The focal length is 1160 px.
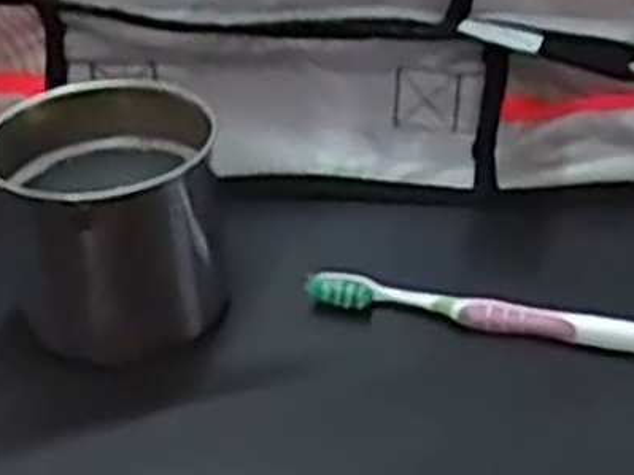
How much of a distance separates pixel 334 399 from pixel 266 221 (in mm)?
140

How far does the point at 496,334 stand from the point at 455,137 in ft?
0.498

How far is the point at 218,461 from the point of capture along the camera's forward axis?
1.593 feet

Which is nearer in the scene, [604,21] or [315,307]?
[315,307]

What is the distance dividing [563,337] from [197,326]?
0.171 meters

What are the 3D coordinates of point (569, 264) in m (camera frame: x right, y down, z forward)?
(0.134, 0.014, 0.608)

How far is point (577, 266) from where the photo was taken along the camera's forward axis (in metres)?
0.607

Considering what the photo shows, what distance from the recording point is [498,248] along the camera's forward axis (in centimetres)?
62.9

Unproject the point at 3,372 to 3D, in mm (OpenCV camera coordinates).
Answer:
(-137, 59, 517)

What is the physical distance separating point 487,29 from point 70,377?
0.874ft

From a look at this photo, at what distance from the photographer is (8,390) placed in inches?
20.00

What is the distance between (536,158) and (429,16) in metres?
0.099

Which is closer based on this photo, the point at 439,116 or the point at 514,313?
the point at 514,313

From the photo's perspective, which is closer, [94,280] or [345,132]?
[94,280]

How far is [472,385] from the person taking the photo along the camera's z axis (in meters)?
0.498

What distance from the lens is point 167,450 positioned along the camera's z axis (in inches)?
19.01

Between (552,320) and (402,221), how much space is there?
136mm

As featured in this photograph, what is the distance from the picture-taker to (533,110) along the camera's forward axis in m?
0.668

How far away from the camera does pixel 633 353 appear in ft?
1.695

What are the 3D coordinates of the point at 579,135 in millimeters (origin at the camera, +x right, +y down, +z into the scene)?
(146, -57, 639)

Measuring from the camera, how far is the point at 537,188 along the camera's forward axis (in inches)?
25.16
